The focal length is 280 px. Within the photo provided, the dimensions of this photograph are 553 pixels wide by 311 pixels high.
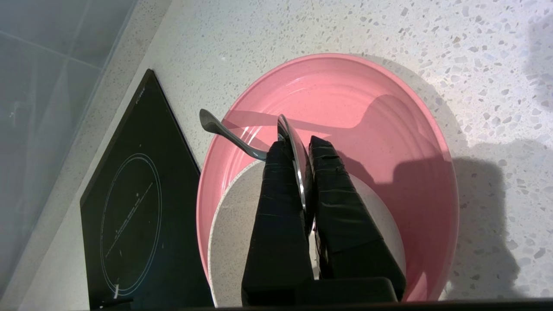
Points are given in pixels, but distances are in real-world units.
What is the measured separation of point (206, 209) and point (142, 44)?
0.402 metres

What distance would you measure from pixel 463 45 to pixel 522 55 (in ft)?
0.090

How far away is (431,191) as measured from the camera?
5.67 inches

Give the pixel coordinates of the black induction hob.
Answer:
[130, 207]

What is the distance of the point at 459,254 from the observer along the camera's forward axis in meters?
0.140

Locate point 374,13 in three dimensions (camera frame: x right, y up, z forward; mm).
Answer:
(70, 102, 194)

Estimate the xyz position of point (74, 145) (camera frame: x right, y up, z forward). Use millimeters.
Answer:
(-441, 32, 621)

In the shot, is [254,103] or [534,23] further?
[254,103]

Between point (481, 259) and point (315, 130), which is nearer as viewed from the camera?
point (481, 259)

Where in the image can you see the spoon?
(242, 141)

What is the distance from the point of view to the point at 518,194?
0.417ft

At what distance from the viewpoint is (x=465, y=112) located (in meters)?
0.148

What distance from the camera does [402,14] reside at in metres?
0.180

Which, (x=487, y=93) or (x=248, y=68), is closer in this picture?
(x=487, y=93)

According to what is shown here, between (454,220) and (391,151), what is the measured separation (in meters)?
0.051

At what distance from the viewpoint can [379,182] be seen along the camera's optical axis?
0.168 meters

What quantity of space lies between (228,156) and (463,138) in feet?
0.603

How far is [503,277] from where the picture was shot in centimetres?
12.6

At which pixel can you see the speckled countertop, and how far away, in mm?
(454, 52), 156 mm

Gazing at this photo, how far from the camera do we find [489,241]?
0.432ft

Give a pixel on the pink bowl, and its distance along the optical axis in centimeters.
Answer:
[345, 108], 18.6 centimeters
